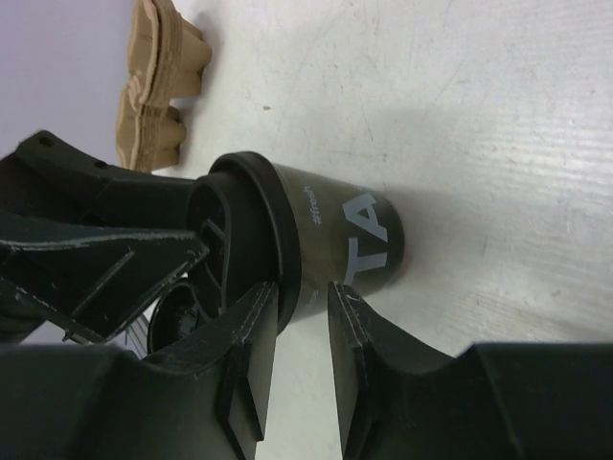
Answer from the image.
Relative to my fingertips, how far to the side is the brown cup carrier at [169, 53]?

Should be 5.2 in left.

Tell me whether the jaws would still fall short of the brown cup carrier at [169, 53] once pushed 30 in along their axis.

no

